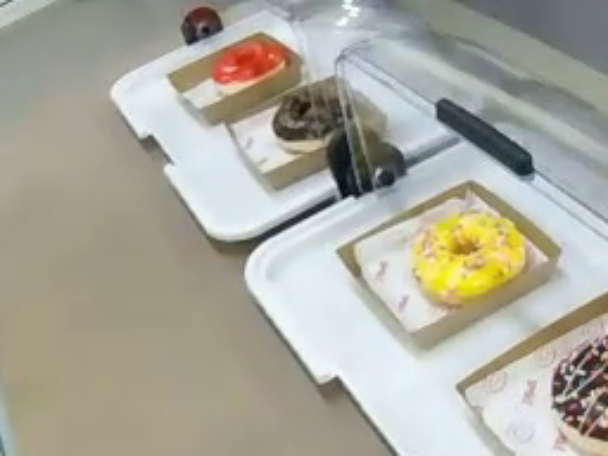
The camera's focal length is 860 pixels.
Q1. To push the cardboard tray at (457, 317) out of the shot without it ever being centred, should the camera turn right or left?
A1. left

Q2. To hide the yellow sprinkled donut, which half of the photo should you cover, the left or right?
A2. right

